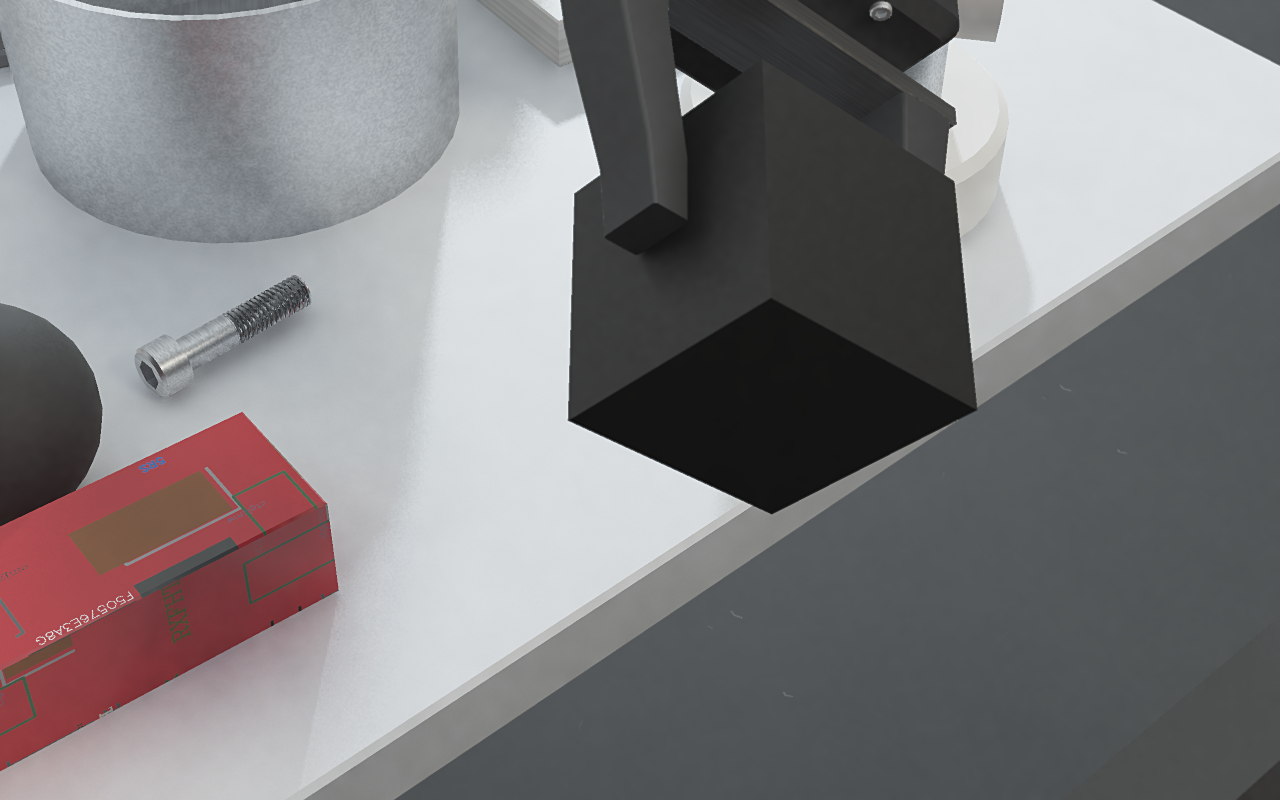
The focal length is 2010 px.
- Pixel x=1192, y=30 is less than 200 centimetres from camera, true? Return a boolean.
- true
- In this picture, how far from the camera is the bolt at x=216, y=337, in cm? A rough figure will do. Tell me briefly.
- Roughly 66 centimetres.
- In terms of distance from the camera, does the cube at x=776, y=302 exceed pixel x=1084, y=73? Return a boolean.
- false
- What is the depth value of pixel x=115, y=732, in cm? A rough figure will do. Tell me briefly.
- About 56 centimetres.
